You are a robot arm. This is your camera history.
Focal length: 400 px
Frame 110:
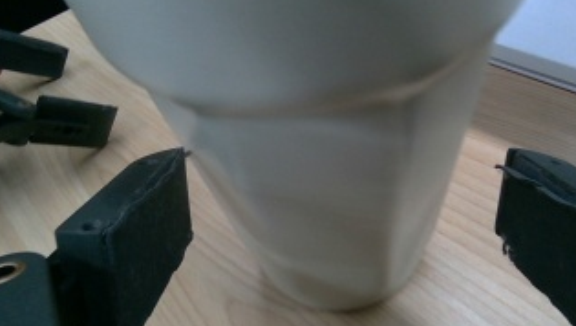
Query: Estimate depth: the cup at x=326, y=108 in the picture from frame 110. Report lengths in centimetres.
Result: 6.3 centimetres
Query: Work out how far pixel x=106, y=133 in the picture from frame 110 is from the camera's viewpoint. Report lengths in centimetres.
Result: 22.2 centimetres
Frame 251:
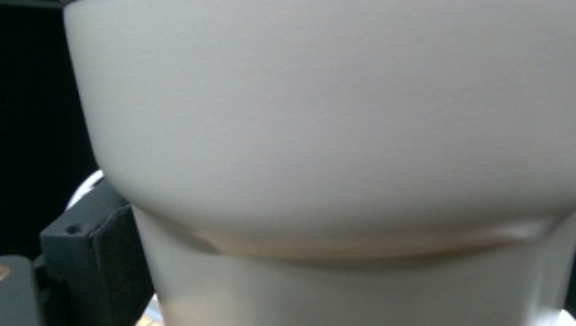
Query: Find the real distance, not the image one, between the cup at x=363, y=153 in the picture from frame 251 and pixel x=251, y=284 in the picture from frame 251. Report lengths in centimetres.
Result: 2.5 centimetres
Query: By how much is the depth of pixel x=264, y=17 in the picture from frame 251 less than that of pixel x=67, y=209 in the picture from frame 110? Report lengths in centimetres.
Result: 16.7 centimetres
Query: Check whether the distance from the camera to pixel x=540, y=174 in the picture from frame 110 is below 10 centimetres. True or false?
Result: true
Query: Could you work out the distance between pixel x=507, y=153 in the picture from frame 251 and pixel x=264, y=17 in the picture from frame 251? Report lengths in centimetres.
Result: 3.1 centimetres
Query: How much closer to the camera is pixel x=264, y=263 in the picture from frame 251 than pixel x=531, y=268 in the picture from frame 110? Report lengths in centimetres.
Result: 2.8 centimetres
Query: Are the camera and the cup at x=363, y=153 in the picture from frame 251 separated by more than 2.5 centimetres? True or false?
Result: true
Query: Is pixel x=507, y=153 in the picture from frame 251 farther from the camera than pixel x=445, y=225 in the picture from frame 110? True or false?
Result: false
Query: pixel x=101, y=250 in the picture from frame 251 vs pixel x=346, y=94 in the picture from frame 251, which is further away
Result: pixel x=101, y=250 in the picture from frame 251
